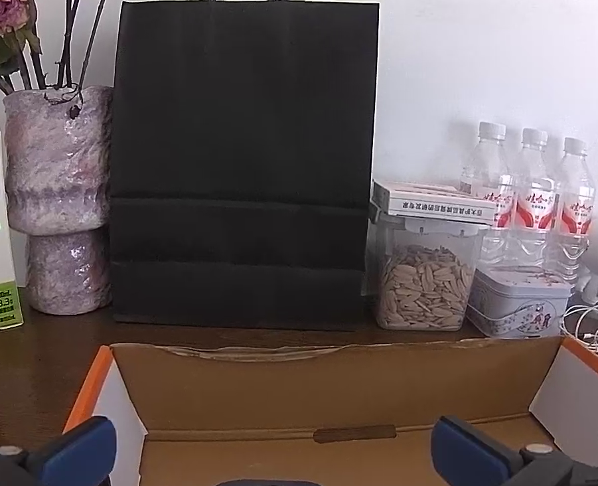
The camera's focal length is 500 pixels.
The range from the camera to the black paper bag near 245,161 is 462 millimetres.
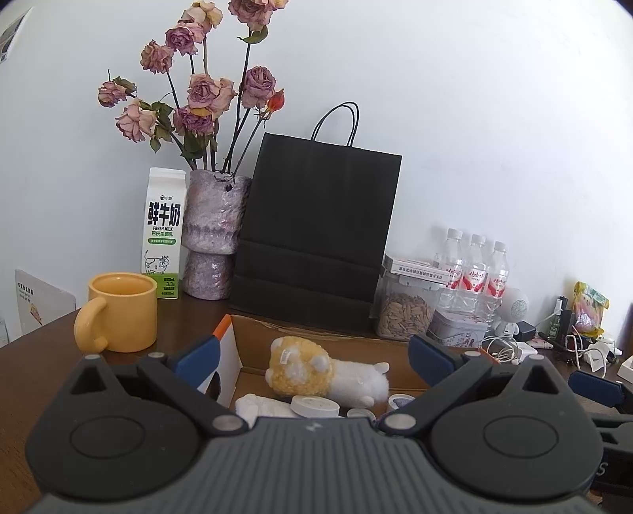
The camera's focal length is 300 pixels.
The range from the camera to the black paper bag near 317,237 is 504 millimetres.
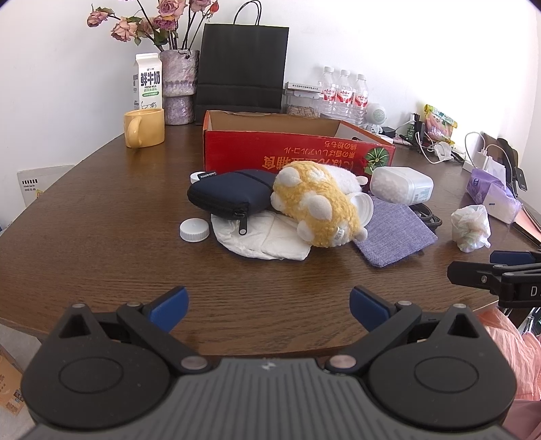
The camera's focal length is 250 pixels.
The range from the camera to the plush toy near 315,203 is 211 millimetres.
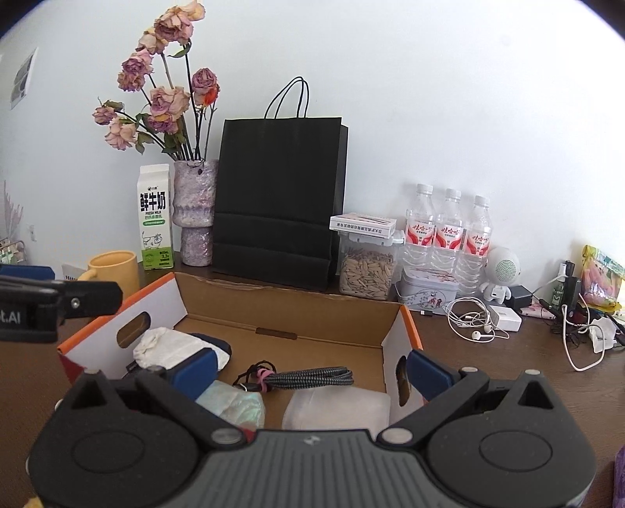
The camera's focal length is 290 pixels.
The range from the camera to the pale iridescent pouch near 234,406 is 188 millimetres.
